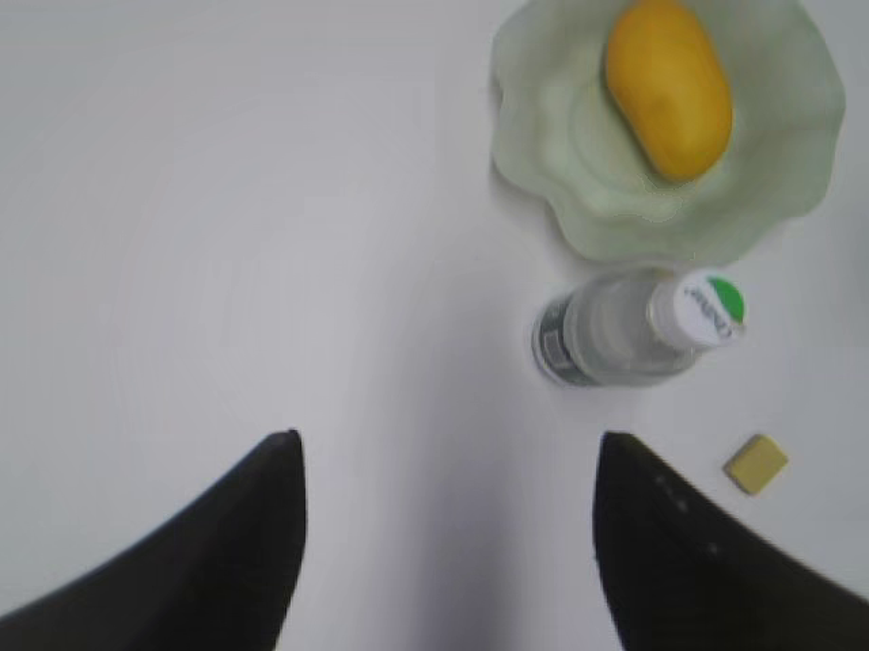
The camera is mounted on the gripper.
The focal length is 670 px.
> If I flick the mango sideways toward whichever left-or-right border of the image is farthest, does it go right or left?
left
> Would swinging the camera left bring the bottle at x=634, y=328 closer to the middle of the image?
no
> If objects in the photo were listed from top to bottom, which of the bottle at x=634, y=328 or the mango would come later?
the bottle
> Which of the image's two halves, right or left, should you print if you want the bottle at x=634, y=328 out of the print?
left
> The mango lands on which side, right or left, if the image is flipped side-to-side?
left
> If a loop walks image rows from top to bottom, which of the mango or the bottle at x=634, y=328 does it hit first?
the mango
